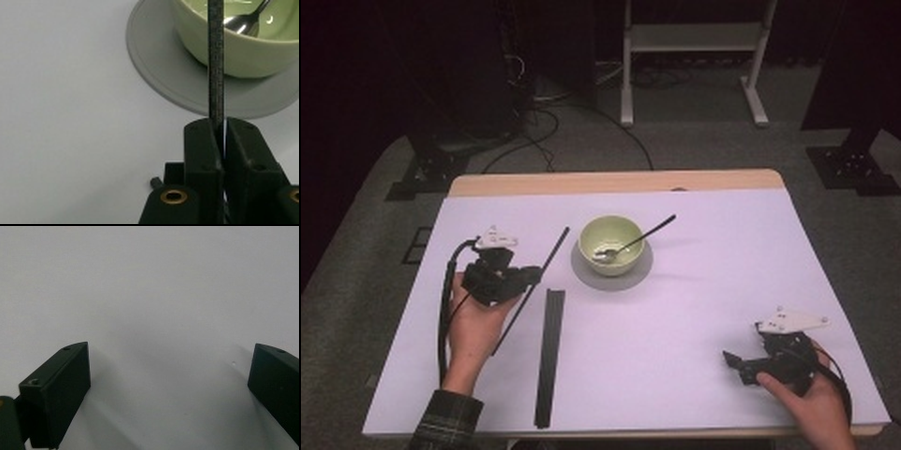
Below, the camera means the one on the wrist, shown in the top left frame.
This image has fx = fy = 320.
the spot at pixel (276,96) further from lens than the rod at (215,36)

yes

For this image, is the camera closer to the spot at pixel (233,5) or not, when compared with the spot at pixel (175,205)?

no

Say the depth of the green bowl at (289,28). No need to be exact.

~249mm

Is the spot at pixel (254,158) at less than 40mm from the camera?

no

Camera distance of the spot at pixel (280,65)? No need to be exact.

~204mm

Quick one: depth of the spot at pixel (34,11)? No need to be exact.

~279mm

